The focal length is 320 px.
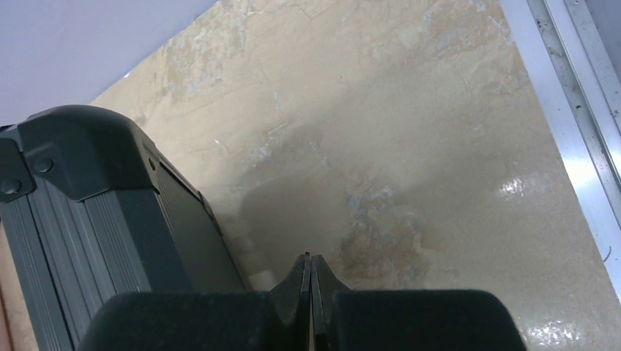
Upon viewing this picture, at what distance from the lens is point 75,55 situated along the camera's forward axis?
370 mm

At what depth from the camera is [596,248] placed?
8.14 inches

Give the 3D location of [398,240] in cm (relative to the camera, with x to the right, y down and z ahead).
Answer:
(6.9, 5.1, 26.5)

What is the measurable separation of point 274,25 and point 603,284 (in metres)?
0.338

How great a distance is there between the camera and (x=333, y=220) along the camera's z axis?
0.292 metres

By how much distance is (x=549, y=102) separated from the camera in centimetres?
22.0

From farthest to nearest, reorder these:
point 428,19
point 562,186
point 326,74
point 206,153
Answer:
point 206,153 > point 326,74 > point 428,19 > point 562,186

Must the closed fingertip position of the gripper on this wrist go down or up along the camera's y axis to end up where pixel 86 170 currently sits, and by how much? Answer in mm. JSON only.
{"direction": "up", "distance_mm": 39}

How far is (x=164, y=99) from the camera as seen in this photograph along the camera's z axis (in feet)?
1.281

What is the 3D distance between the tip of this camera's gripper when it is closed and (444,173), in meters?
0.150

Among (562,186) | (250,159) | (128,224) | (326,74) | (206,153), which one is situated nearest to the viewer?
(128,224)

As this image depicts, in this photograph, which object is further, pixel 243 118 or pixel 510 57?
pixel 243 118

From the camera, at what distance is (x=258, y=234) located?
332 millimetres

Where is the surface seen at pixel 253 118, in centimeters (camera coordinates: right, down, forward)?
(-6.5, -6.3, 32.9)

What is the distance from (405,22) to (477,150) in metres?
0.118

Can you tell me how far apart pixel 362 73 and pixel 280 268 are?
0.202 m

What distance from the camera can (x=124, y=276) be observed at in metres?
0.113

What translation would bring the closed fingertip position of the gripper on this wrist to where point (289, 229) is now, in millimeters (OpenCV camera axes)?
(-24, 14, 168)

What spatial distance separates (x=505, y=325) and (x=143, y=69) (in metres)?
0.472

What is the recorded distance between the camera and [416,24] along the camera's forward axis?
9.95 inches

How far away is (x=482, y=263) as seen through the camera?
23.8cm

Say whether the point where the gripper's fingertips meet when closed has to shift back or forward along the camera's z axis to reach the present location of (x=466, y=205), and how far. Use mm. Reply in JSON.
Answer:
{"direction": "forward", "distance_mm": 95}

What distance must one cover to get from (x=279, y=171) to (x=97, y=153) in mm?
203

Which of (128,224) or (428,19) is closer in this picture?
(128,224)

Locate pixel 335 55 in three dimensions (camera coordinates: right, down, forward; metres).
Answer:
(0.018, -0.112, 0.285)

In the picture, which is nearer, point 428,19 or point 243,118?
point 428,19

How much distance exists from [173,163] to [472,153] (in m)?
0.328
